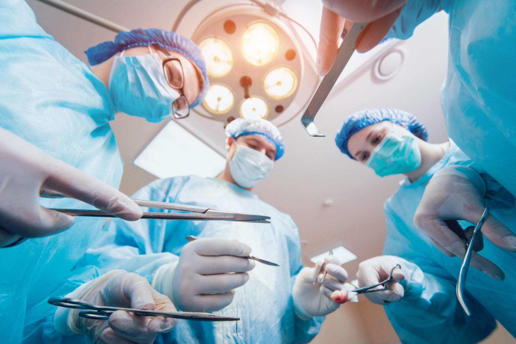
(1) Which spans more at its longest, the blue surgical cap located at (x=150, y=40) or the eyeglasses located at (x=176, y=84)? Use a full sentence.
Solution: Regardless of how they appear in the image, the bigger of the blue surgical cap located at (x=150, y=40) and the eyeglasses located at (x=176, y=84) is the blue surgical cap.
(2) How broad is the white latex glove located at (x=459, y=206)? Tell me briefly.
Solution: The white latex glove located at (x=459, y=206) measures 4.3 inches across.
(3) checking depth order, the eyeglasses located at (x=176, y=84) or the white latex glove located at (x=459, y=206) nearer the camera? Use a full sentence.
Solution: Looking at the eyeglasses located at (x=176, y=84) and the white latex glove located at (x=459, y=206), what sits nearer the lens is the white latex glove.
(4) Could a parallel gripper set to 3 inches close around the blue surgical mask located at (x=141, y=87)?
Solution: no
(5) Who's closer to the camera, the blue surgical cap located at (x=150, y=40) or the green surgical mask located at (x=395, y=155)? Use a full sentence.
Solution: Between the blue surgical cap located at (x=150, y=40) and the green surgical mask located at (x=395, y=155), the one closer to the camera is the blue surgical cap.
